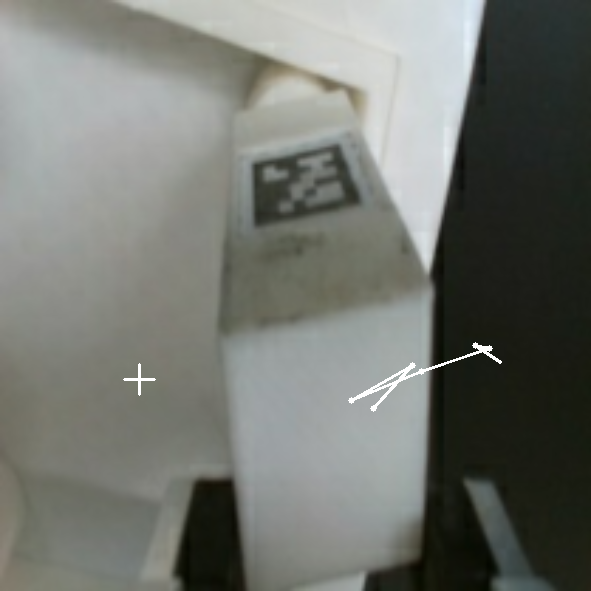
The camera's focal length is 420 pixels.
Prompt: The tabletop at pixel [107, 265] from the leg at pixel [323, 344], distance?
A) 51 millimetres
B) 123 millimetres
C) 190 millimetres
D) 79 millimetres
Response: B

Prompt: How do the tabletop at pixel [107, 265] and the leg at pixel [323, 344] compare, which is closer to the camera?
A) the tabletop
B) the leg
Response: B

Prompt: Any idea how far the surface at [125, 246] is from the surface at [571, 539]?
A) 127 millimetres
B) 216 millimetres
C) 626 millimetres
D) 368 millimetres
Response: B

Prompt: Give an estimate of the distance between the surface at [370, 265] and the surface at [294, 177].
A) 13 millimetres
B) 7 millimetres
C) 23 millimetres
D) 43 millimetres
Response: C

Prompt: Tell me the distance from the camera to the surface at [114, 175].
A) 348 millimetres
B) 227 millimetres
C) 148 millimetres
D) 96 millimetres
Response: C

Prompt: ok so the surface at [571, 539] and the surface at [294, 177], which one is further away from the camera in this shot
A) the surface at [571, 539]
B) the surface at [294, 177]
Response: A

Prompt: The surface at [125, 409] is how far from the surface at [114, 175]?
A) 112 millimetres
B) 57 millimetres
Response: B

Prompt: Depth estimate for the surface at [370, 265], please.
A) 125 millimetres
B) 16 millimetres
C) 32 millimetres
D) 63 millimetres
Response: D

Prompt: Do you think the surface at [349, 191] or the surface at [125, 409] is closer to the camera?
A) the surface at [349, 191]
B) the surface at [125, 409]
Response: A

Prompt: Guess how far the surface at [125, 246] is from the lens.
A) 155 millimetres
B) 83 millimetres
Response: A

